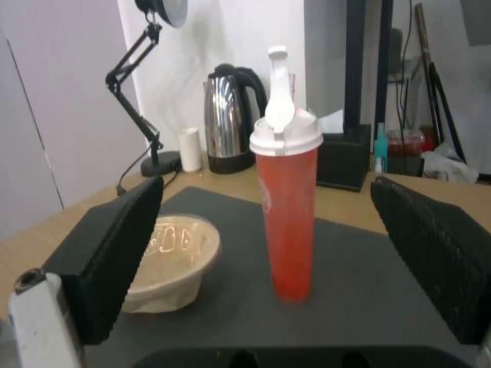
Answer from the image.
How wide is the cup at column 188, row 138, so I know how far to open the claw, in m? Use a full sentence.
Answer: A grasp on the cup at column 188, row 138 requires a jaw opening of about 0.066m.
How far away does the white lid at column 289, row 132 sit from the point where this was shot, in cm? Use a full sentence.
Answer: The white lid at column 289, row 132 is at a depth of 26.5cm.
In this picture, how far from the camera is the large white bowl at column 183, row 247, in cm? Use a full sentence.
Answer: The z-distance from the camera to the large white bowl at column 183, row 247 is 41.2cm.
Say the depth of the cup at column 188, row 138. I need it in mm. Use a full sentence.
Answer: Seen from the camera, the cup at column 188, row 138 lies at a depth of 769mm.
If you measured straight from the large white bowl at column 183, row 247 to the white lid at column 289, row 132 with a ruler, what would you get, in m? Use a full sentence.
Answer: Between the large white bowl at column 183, row 247 and the white lid at column 289, row 132, the distance is 0.242m.
